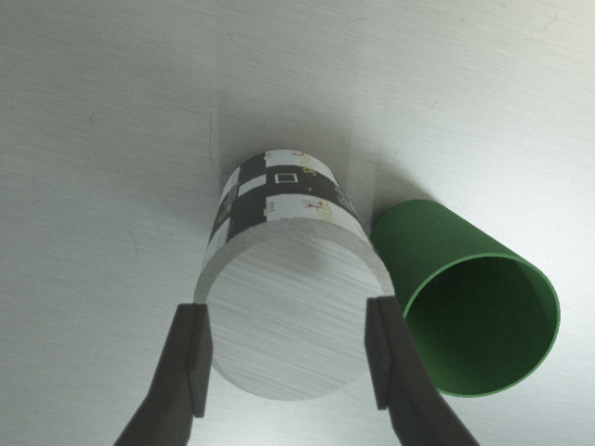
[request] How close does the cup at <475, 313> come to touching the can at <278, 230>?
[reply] 1.2 cm
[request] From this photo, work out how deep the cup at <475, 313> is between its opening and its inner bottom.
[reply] 8.9 cm
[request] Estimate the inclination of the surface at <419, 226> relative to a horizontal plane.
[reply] 86°
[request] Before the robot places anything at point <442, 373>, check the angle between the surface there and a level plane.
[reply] 87°
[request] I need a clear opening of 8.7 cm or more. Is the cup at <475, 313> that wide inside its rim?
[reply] no
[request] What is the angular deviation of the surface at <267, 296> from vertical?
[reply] 90°
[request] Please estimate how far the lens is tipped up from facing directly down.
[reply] 19°
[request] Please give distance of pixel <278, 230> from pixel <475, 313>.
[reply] 14.4 cm
